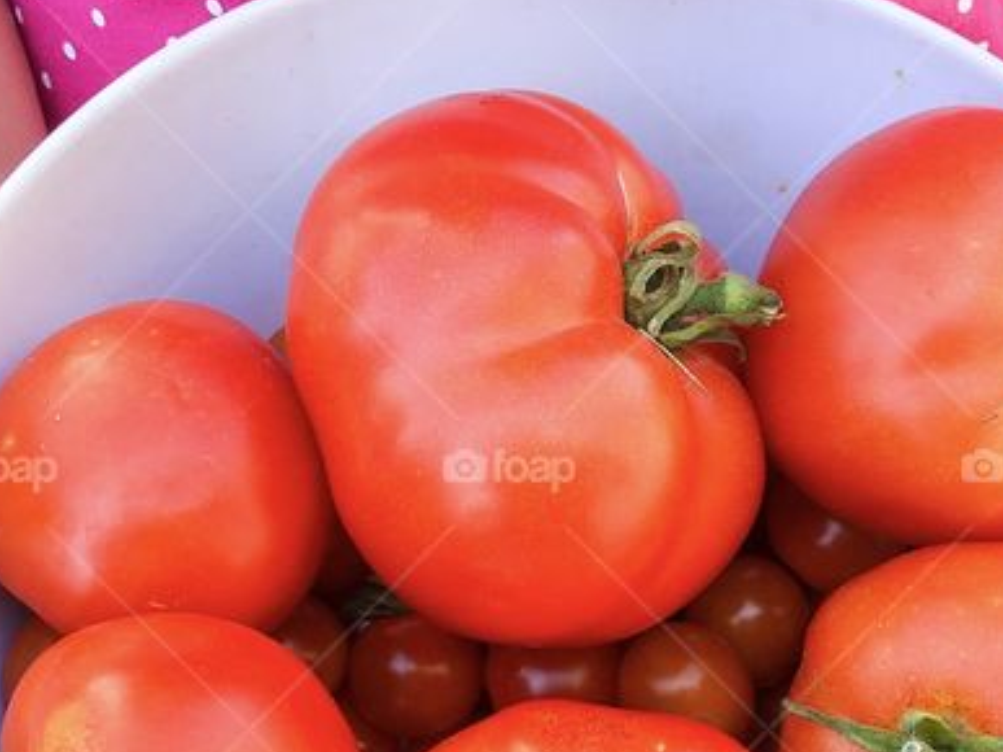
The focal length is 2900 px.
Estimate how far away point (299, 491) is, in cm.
49.2
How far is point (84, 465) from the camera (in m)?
0.478
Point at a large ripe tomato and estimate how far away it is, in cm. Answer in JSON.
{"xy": [522, 372], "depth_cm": 46.0}
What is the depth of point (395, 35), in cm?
51.1
